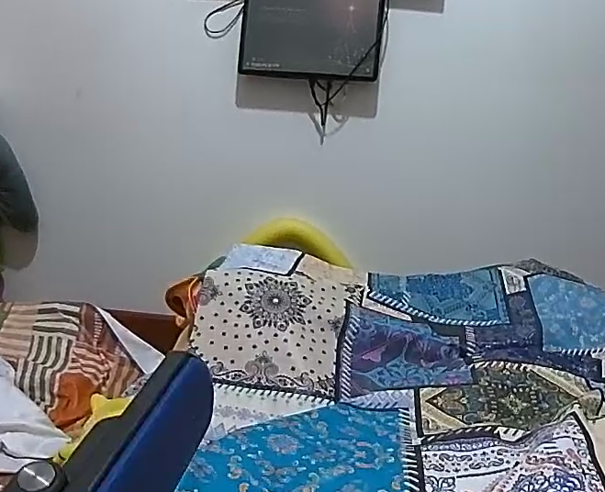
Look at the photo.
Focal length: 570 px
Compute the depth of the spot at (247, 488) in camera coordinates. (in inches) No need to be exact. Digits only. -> 18
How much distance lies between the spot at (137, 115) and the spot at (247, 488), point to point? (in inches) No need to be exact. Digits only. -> 56
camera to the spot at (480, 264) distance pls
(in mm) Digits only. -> 1722
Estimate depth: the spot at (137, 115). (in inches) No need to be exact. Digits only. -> 65
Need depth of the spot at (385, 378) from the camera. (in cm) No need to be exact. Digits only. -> 82
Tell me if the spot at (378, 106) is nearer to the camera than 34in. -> No
